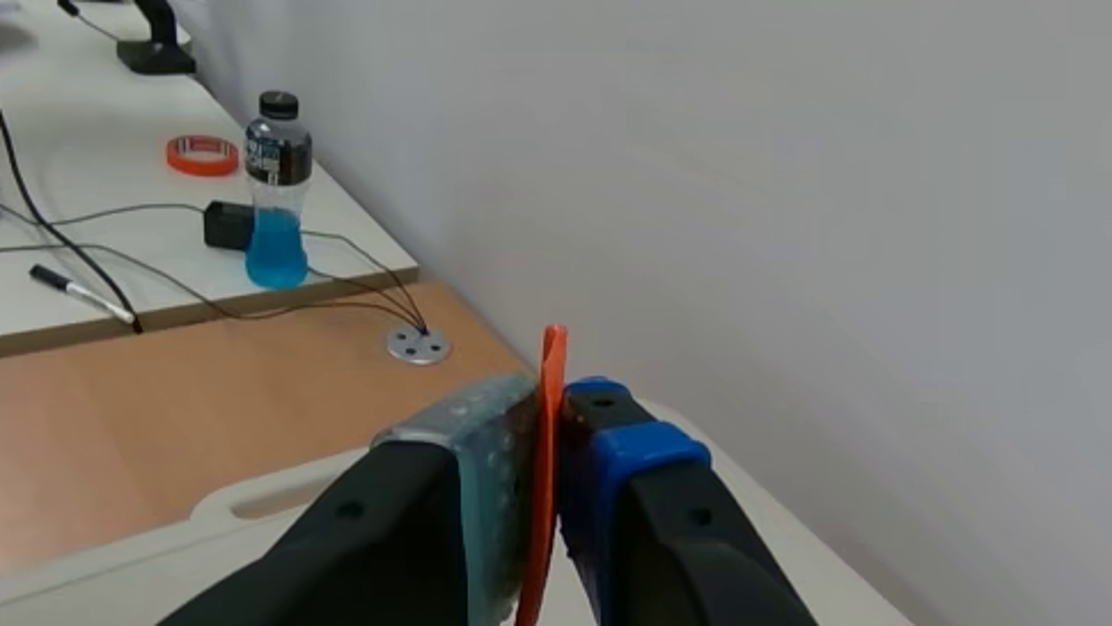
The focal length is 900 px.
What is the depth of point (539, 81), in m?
0.908
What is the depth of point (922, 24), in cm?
60.8
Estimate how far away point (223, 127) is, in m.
1.312
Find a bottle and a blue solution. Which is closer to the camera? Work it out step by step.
Bottle: at (276, 143), depth ~ 94.0 cm
Blue solution: at (276, 264), depth ~ 103.8 cm
Compare the depths: 94.0 < 103.8
Closer to the camera: bottle
